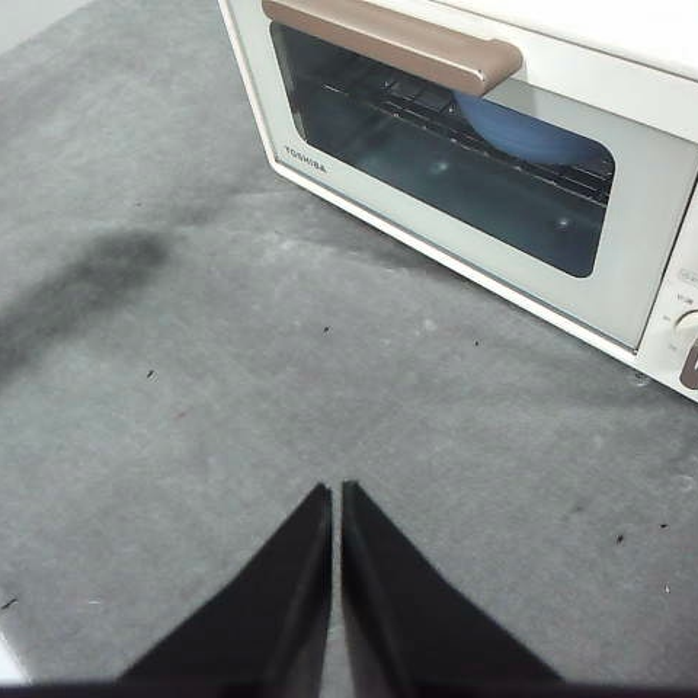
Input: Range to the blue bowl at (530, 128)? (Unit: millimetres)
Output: 304 millimetres.
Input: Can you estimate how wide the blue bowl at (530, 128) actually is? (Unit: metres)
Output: 0.021 metres.
